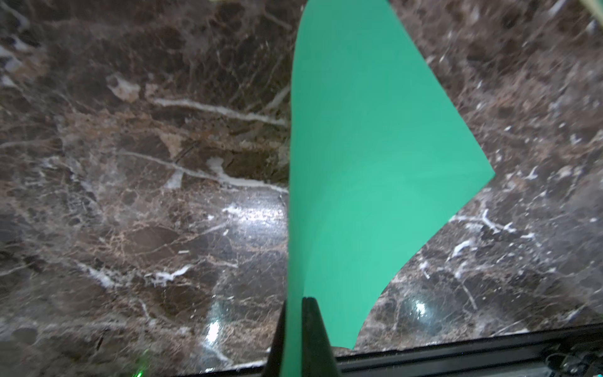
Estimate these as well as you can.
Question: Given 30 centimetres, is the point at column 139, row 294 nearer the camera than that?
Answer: yes

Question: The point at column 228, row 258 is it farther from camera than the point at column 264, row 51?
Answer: yes

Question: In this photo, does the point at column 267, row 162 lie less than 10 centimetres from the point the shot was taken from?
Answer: no

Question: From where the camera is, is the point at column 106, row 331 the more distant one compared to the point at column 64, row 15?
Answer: yes

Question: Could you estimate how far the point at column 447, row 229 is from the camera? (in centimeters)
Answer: approx. 18.7 centimetres

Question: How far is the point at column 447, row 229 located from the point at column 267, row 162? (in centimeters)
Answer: approx. 16.7 centimetres

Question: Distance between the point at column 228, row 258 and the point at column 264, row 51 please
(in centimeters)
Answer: approx. 13.8 centimetres

